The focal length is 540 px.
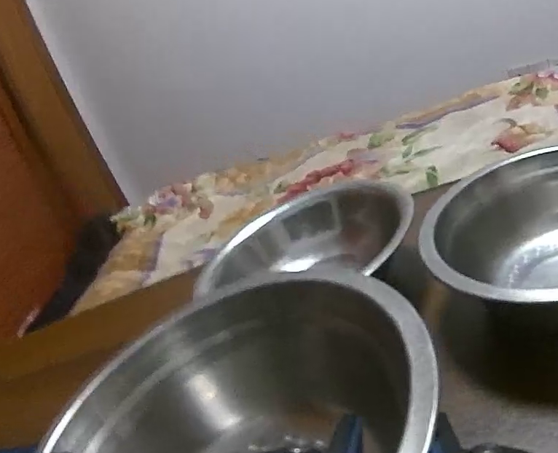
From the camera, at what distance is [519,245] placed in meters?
0.259

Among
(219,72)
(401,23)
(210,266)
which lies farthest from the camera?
(219,72)

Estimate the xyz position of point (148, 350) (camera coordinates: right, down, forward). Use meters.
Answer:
(-0.057, 0.051, 0.223)

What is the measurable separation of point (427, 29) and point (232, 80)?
81.2 cm

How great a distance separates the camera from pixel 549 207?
25.5cm

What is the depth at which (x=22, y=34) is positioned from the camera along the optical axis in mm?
2111

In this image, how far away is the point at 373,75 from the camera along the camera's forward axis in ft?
6.768

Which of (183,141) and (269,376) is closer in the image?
(269,376)

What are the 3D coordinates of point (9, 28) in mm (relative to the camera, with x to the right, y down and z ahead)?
(-1202, -875, 2031)

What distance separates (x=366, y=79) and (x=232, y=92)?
0.558 m

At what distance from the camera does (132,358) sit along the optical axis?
22.0 centimetres

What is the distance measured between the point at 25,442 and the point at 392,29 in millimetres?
1953

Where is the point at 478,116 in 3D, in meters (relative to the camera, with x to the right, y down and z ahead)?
(0.458, -0.268, 1.196)

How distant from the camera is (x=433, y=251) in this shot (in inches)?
8.97

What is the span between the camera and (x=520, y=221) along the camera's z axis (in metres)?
0.260

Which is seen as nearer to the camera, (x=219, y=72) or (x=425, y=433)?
(x=425, y=433)

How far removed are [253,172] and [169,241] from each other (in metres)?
0.332

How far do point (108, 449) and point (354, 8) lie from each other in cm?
201.7

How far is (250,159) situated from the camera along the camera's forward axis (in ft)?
7.733

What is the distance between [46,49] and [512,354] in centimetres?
255.2

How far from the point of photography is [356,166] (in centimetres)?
125.6

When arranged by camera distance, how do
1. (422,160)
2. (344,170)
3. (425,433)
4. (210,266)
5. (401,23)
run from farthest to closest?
(401,23), (344,170), (422,160), (210,266), (425,433)

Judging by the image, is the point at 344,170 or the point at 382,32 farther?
the point at 382,32
